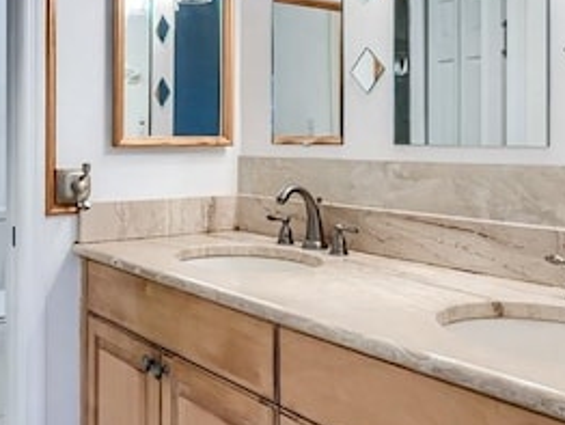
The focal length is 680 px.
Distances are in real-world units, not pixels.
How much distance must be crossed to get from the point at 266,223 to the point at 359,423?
108 cm

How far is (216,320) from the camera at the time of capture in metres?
1.40

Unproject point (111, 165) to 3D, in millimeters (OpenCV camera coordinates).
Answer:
(-509, -143, 1986)

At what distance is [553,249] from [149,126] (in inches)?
46.0

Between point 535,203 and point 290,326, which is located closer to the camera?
point 290,326

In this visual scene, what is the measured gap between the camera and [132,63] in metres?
1.99

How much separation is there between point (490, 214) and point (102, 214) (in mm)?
1058

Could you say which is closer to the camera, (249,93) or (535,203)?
(535,203)

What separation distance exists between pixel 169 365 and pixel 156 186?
694mm

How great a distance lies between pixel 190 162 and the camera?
217 cm

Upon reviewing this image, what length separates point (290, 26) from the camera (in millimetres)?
2066

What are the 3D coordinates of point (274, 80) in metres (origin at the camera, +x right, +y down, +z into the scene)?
(-0.03, -0.42, 2.13)

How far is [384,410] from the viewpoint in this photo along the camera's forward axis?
1078mm

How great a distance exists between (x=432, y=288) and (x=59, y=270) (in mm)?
1041

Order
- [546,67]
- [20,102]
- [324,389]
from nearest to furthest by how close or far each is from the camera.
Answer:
[324,389] → [546,67] → [20,102]

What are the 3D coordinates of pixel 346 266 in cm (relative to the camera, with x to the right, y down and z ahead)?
(15, 12, 168)

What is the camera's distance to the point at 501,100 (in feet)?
5.14

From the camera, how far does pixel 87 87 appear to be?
192cm

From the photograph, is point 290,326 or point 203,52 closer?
point 290,326

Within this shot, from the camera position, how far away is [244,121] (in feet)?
7.35

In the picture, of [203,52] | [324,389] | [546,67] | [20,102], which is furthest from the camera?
[203,52]

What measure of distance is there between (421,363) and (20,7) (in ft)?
4.67

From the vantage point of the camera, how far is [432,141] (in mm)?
1717
